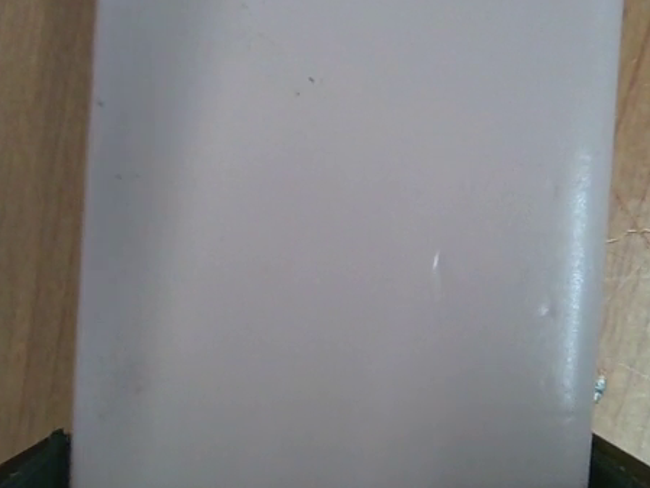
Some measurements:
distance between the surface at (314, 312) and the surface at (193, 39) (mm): 39
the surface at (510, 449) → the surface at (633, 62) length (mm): 72
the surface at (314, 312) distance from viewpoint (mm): 74
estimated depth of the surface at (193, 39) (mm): 74
